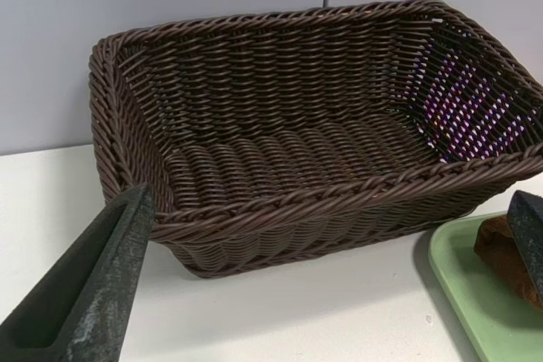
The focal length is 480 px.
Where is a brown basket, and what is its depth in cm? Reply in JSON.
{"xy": [320, 127], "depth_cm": 43.2}
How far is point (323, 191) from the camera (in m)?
0.260
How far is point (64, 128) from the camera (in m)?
0.405
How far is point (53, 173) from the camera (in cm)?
39.7
